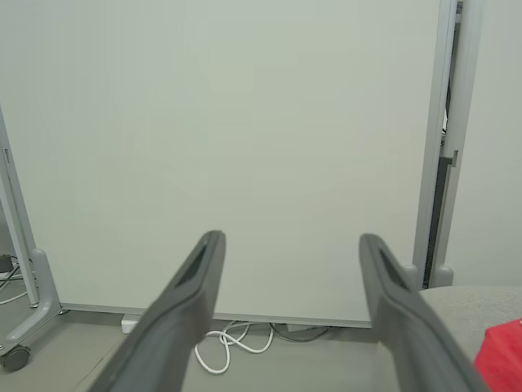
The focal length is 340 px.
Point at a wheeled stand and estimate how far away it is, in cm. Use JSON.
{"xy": [13, 354], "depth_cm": 81.0}
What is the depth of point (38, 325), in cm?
88.8
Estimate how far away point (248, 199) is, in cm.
78.6
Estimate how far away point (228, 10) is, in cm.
65.3
